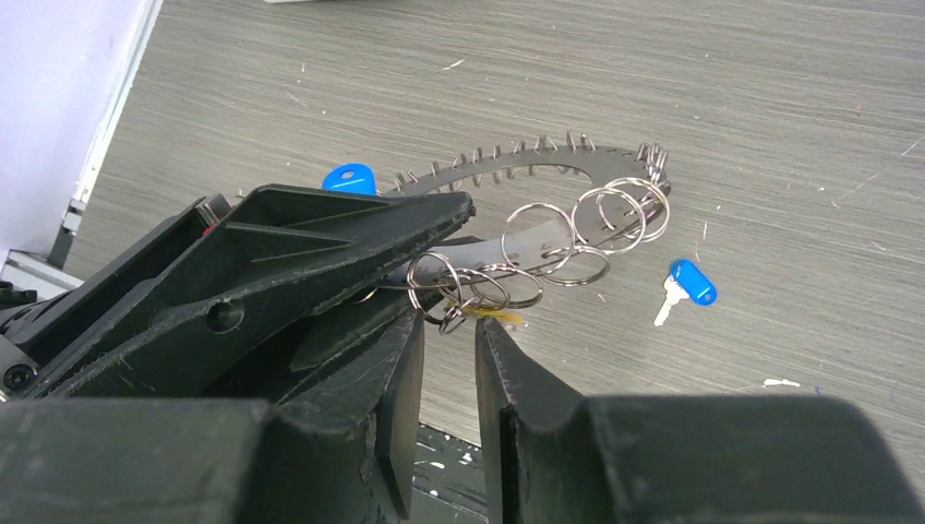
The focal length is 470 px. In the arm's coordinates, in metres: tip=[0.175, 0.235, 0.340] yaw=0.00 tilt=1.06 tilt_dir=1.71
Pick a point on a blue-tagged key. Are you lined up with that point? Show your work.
Blue-tagged key: at (688, 284)
Where the gripper would land if it went straight down: (533, 340)
Gap right in the picture: about 0.144 m
Gap up in the picture: about 0.050 m
Picture right, in the arm's axes = (cos(yaw), sin(yaw)) = (cos(0.00), sin(0.00)) = (1.000, 0.000)
Picture up, in the arm's axes = (-sin(yaw), cos(yaw)) = (0.000, 1.000)
Move = gap right * picture right + gap up * picture up = 0.144 * (1.000, 0.000) + 0.050 * (0.000, 1.000) = (0.144, 0.050) m
Goal = tip + move = (0.175, 0.235) + (0.144, 0.050) = (0.319, 0.285) m
Distance to move = sqrt(0.144^2 + 0.050^2) = 0.152 m
Lined up (within 0.02 m)? 0.152 >= 0.02, so no
